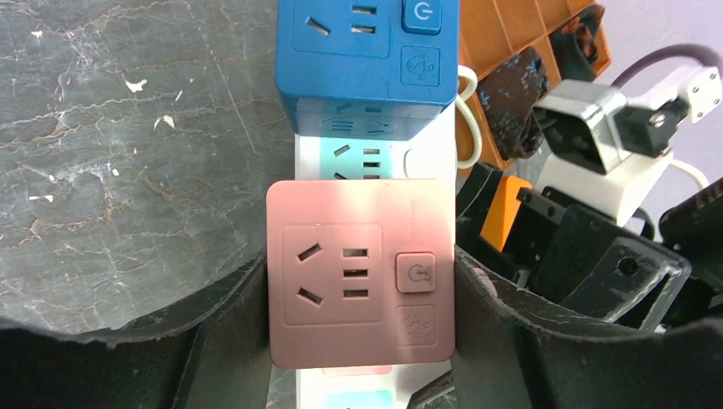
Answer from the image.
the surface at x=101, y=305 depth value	19.6 cm
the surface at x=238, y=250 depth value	24.1 cm
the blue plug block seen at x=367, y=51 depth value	10.9 cm
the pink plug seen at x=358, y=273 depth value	11.4 cm
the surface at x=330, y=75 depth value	10.8 cm
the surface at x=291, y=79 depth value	10.6 cm
